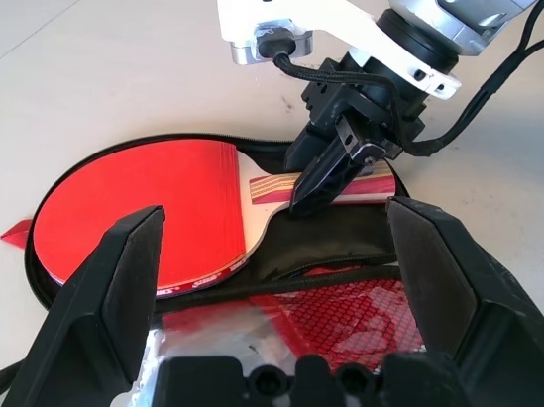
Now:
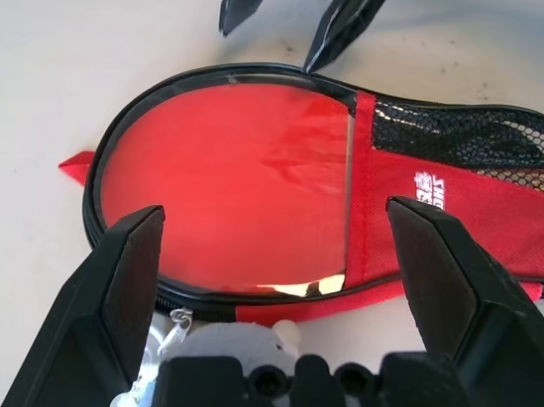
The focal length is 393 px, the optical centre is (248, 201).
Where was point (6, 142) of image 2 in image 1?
[34, 188]
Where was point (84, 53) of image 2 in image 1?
[106, 108]
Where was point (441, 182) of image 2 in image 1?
hidden
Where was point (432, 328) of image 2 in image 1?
on the gripper
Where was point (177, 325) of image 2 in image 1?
hidden
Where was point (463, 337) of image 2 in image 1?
on the gripper
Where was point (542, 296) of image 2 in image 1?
hidden
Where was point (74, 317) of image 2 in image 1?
on the gripper
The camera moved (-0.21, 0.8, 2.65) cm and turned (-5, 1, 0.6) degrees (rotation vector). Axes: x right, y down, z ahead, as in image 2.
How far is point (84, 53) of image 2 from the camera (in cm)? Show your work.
Same point in image 1: (106, 108)
Lens distortion: small
Without the rotation = (106, 108) rotated by (5, -1, -0.6) degrees = (93, 72)
Parallax in y = 72 − 53 = 19 px
Pixels from centre = 72 − 201 = -129 px
Depth = (focal length × move down − pixels from centre × move ahead) / parallax = (393 × 0.8 − (-129) × 2.65) / 19 = (314.4 − (-341.85)) / 19 = 656.25 / 19 = 34.5 cm
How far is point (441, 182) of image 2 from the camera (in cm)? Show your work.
Same point in image 1: hidden, so can't triangulate
Estimated depth ≈ 22.4 cm
